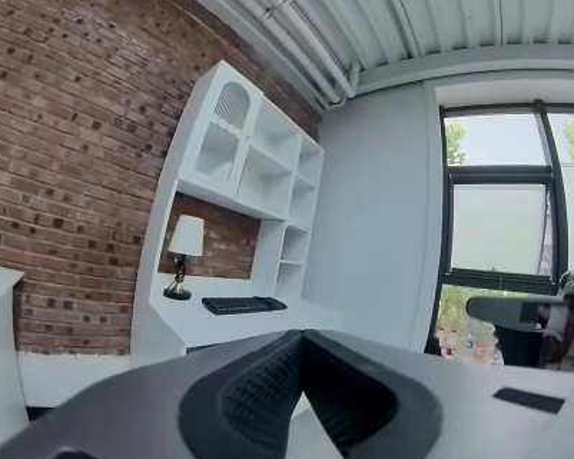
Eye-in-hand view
distance camera to point (367, 256) (metres): 1.5
point (418, 298) / point (126, 60) distance (metres): 2.2
camera depth of point (268, 225) (metres): 1.4
sensor-to-point (483, 256) distance (metres): 1.3
point (148, 305) distance from viewpoint (metres): 0.8
point (361, 289) distance from viewpoint (metres): 1.5
point (418, 298) depth from viewpoint (metres): 1.3
point (126, 60) depth (from camera) (metres): 0.8
